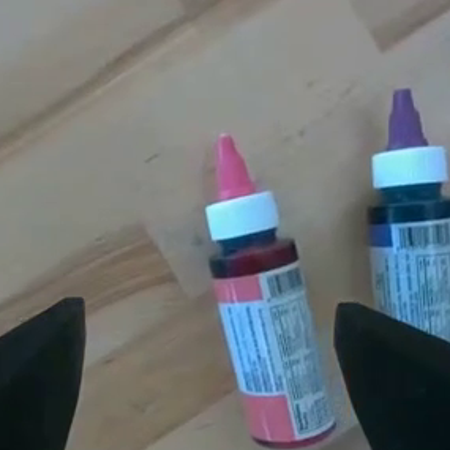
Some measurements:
I'd like the real length of the red-capped bottle near [270, 343], please.
121 mm.

I'm about to grab the red-capped bottle near [270, 343]. How wide is it?
33 mm.

Tell me the distance between the camera and the red-capped bottle near [270, 343].
188 mm.

Need depth of the purple-capped bottle near [417, 248] from the camera.
191 mm.

